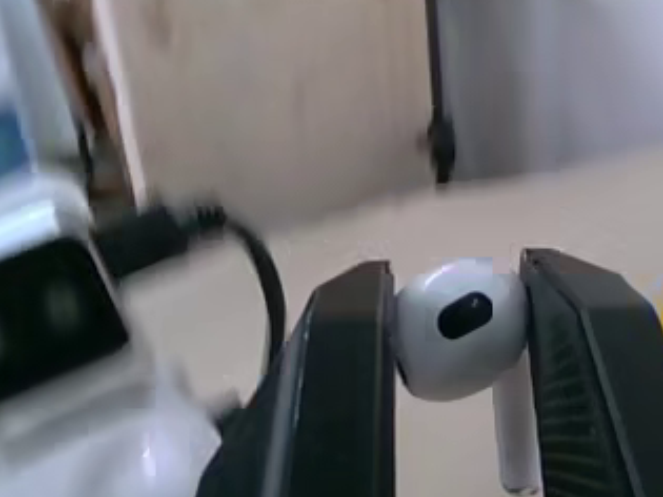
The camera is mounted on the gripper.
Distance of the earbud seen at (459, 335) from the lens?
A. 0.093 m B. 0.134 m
A
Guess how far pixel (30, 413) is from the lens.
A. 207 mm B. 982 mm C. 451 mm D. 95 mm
A
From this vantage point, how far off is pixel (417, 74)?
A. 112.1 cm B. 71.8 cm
A
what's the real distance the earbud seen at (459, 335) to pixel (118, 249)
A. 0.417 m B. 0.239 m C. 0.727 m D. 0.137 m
D
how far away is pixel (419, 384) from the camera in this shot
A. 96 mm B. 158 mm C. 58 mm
A
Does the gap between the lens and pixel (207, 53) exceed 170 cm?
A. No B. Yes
A
